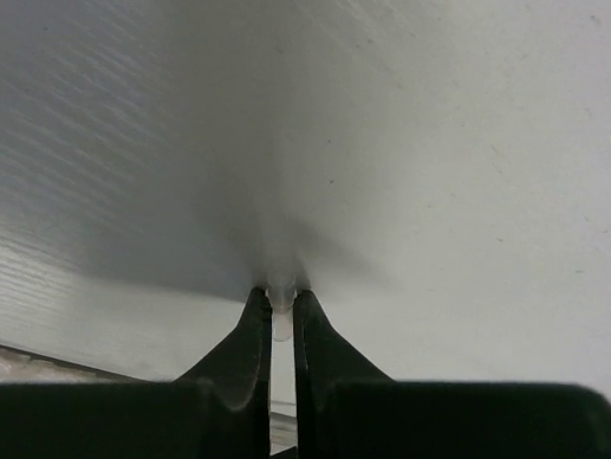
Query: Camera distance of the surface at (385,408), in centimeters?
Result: 3.3 cm
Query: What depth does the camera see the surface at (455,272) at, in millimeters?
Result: 140 mm
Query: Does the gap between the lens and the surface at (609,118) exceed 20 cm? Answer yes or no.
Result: no
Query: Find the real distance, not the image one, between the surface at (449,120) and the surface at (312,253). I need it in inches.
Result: 2.1 in
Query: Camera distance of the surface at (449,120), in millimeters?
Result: 93 mm
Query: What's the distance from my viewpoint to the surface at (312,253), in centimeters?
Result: 12.8 cm
